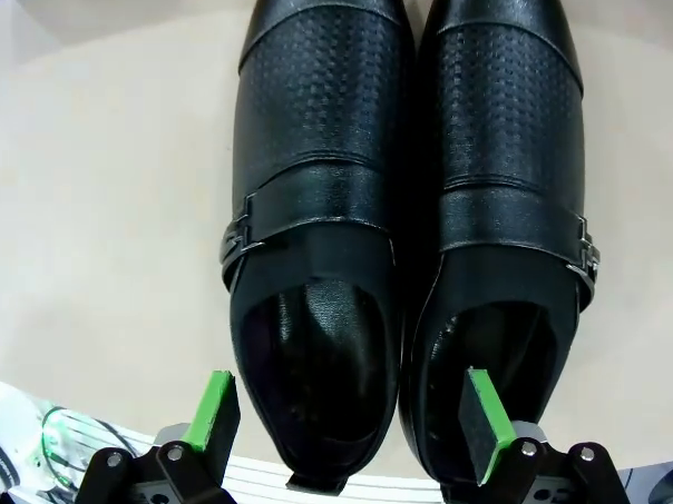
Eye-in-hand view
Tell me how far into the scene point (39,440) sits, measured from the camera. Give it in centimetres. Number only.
47.4
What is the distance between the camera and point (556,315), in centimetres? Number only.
12.0
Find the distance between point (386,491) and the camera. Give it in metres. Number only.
0.440
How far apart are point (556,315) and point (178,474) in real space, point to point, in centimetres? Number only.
12.4
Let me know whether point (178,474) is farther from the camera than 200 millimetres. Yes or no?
no
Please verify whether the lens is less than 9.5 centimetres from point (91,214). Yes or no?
no
